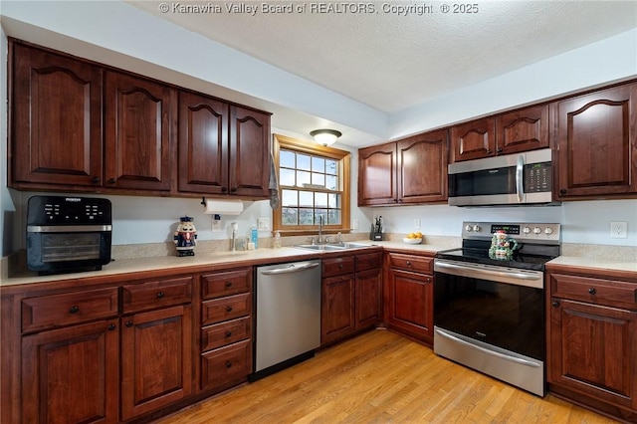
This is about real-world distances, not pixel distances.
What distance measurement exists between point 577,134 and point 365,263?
1.94 m

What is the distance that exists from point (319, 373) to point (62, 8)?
276 cm

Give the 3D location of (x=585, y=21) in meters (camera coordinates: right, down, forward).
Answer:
(1.62, -1.16, 1.77)

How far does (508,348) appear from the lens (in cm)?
214

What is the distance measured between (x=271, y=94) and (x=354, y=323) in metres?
2.20

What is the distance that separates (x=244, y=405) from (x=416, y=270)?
5.91 ft

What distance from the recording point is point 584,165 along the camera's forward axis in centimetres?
208

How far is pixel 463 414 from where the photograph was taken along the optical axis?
5.92ft

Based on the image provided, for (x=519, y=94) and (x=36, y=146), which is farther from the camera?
(x=519, y=94)

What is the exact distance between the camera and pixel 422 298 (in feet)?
8.94

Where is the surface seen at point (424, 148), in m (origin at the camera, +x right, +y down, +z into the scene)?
(1.11, -0.66, 3.04)

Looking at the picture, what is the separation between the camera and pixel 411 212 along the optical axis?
351cm

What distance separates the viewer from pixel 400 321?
9.59 feet

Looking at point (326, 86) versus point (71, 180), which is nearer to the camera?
point (71, 180)

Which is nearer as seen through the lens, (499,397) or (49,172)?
(49,172)

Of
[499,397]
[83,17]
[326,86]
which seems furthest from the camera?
[326,86]

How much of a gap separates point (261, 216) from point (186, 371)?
56.4 inches

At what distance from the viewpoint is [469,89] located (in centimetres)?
265

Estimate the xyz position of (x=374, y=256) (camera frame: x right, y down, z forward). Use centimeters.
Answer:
(58, 46, 300)

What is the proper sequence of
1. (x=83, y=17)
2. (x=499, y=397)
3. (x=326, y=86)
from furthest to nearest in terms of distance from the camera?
(x=326, y=86)
(x=499, y=397)
(x=83, y=17)

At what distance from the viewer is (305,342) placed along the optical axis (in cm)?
241

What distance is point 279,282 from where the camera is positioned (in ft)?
7.34

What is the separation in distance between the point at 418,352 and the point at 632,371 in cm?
135
